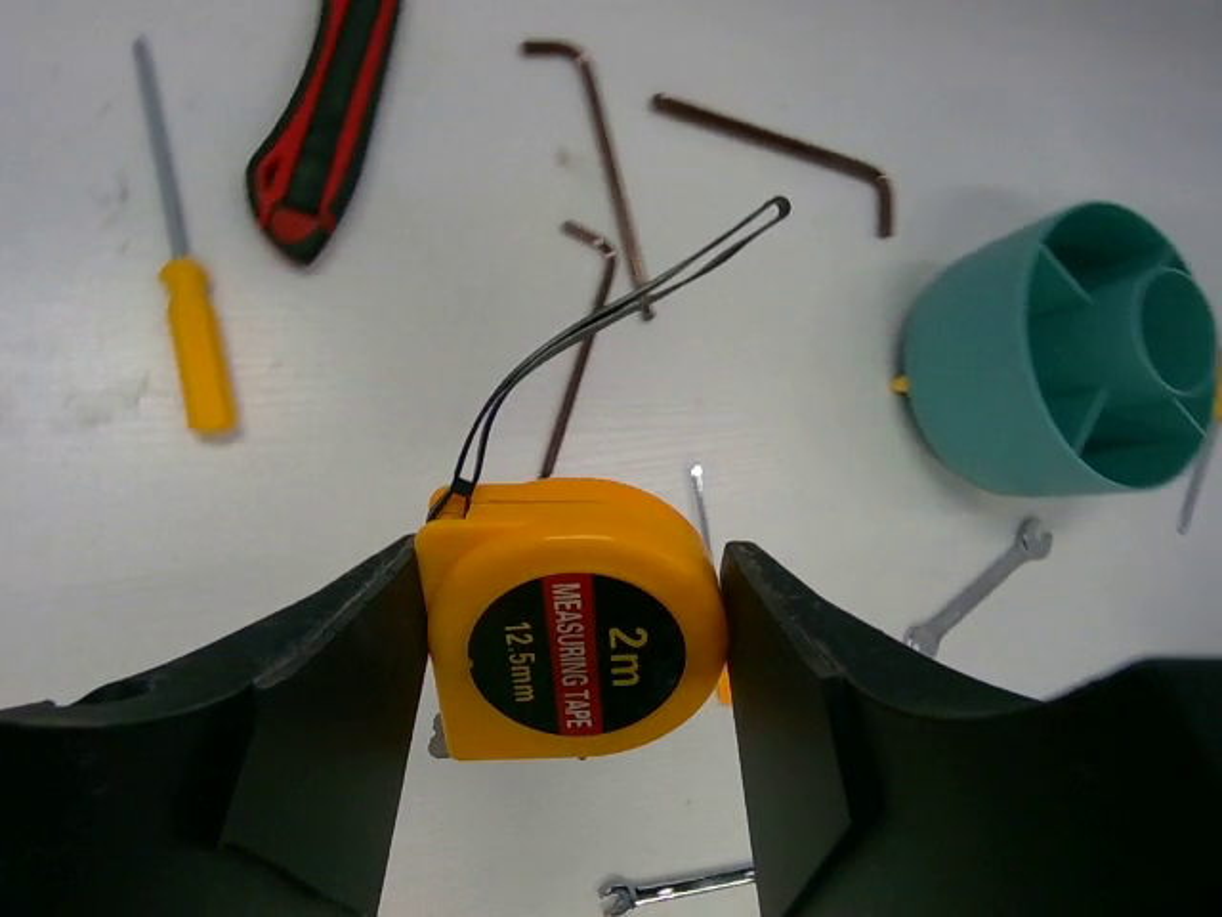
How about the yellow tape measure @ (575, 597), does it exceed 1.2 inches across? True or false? true
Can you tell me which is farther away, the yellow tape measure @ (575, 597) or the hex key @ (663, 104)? the hex key
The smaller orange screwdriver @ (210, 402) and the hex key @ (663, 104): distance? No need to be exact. approximately 10 inches
